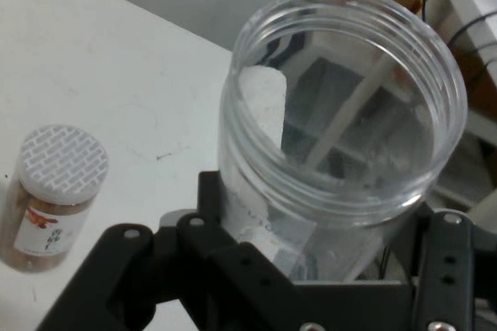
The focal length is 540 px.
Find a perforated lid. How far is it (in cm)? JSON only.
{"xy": [63, 163], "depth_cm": 39.5}
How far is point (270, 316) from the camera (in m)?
0.10
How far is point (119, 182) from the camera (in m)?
0.55
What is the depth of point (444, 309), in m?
0.10
